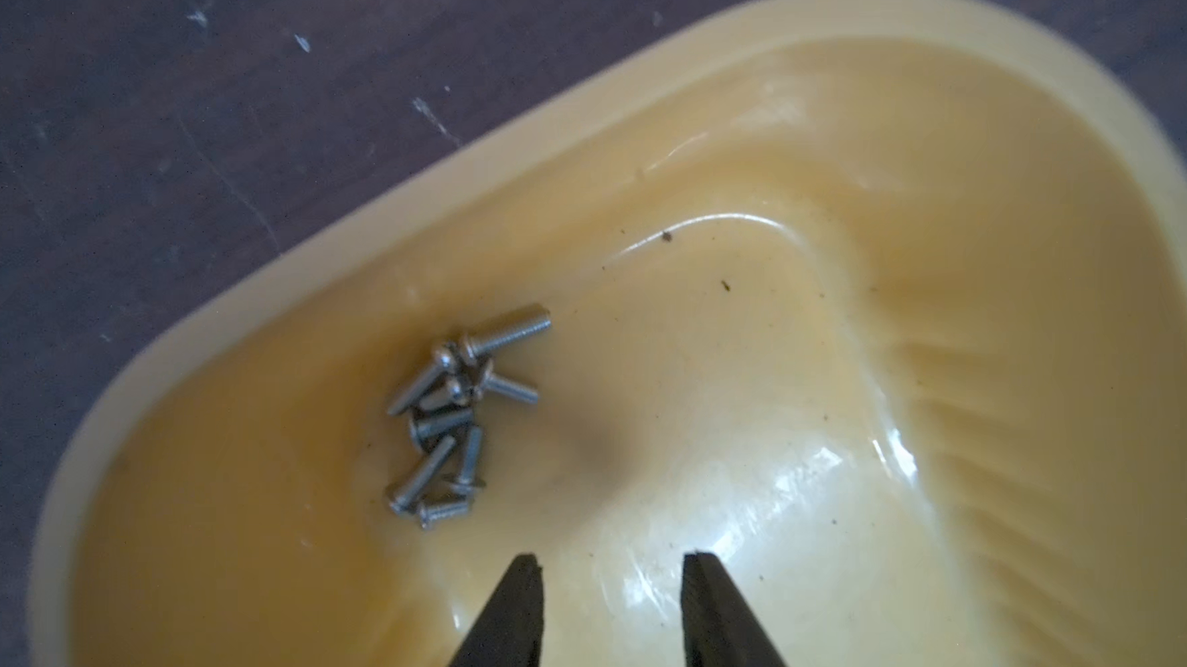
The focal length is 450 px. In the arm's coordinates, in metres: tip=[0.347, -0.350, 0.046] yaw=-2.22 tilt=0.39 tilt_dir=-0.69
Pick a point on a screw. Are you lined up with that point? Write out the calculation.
Screw: pixel (403, 496)
Spot straight below the gripper: (605, 505)
Error right in the picture ≈ -0.054 m
Error up in the picture ≈ 0.004 m
Picture right, in the arm's axes = (cos(yaw), sin(yaw)) = (cos(-2.22), sin(-2.22)) = (-0.605, -0.797)
Picture up, in the arm's axes = (-sin(yaw), cos(yaw)) = (0.797, -0.605)
Move = error right * picture right + error up * picture up = -0.054 * (-0.605, -0.797) + 0.004 * (0.797, -0.605) = (0.036, 0.041) m
Target = tip + move = (0.347, -0.350) + (0.036, 0.041) = (0.383, -0.309) m
Distance to move = sqrt(0.036^2 + 0.041^2) = 0.055 m
Lined up (within 0.02 m)? 0.055 >= 0.02, so no
